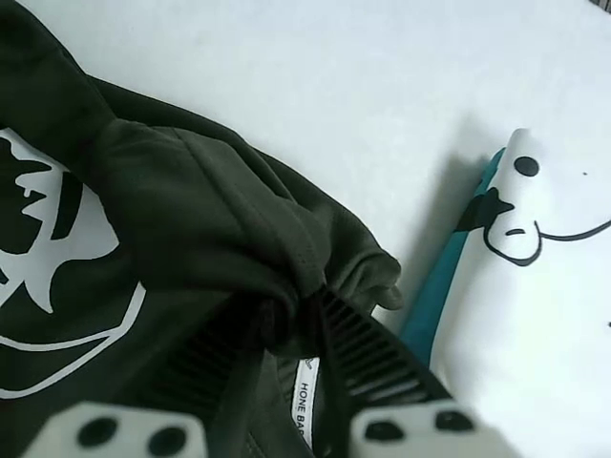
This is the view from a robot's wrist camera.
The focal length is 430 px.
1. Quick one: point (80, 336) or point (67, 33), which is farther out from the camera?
point (67, 33)
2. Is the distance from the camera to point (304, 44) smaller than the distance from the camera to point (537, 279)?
no
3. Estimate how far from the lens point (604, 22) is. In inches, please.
10.4 in
